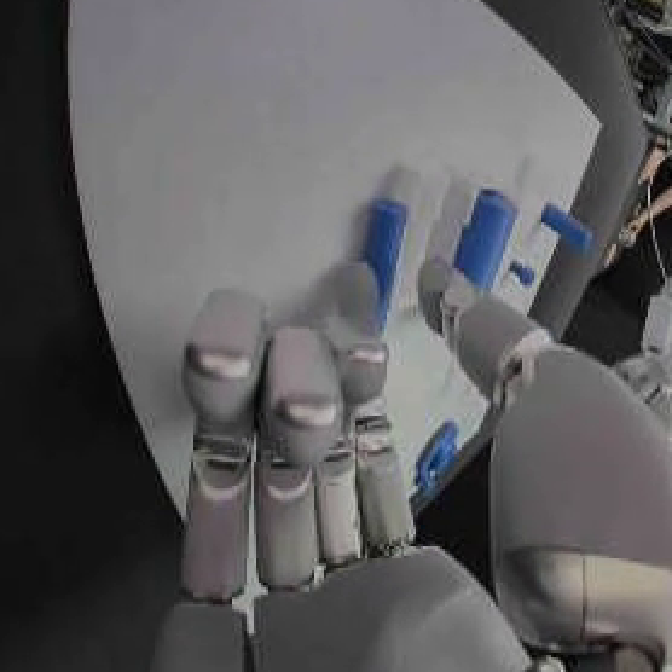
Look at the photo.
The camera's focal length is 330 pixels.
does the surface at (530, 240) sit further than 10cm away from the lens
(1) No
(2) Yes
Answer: (2)
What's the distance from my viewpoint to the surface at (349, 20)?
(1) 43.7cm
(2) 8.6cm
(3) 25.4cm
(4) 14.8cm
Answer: (2)
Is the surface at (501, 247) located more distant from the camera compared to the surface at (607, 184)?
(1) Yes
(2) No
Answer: (2)
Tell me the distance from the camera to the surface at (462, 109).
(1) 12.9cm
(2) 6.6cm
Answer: (1)
